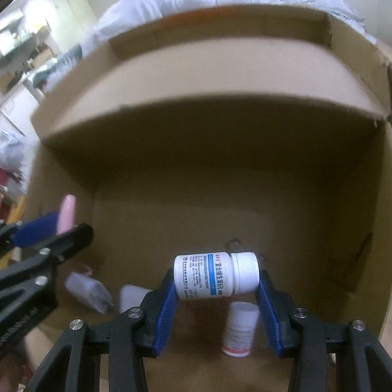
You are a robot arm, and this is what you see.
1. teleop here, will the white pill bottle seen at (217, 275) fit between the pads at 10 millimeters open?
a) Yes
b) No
b
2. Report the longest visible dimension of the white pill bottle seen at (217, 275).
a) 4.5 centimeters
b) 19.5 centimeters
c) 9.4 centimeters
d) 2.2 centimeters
a
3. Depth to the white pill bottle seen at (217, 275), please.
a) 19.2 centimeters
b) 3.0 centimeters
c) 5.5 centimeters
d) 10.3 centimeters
d
